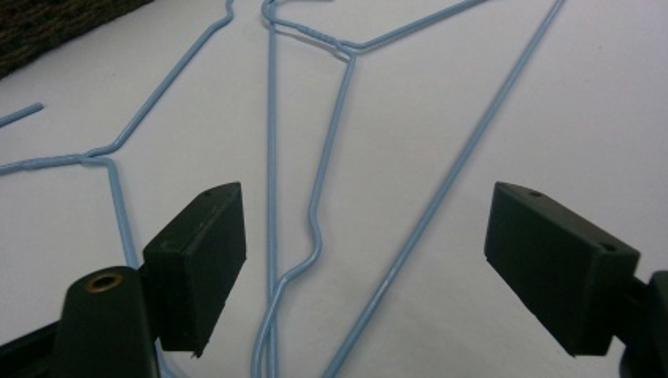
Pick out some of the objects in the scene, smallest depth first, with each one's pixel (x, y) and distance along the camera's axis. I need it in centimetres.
blue wire hanger: [268, 326], 15.4 cm
blue wire hanger: [95, 156], 21.4 cm

